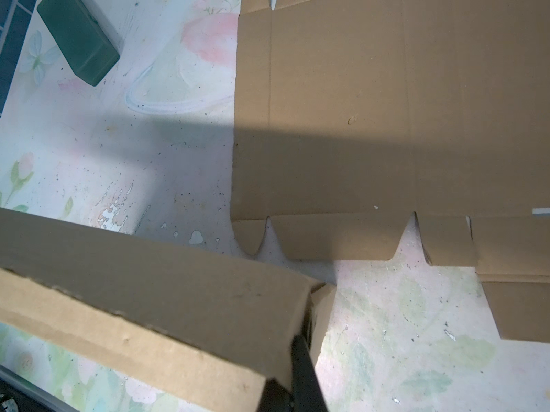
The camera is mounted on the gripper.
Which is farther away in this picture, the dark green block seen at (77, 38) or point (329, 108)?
the dark green block seen at (77, 38)
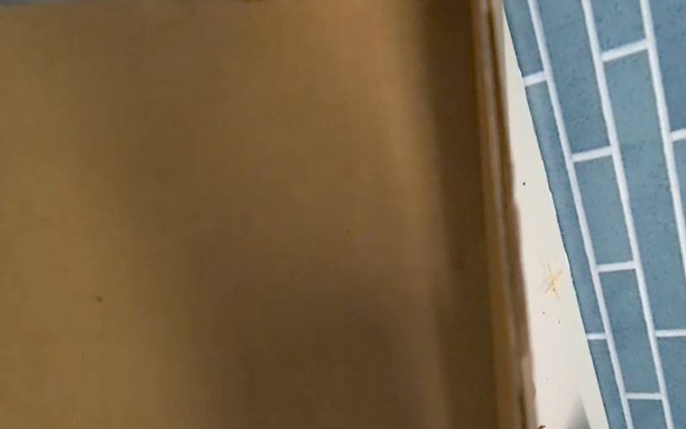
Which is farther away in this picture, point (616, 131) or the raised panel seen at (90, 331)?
point (616, 131)
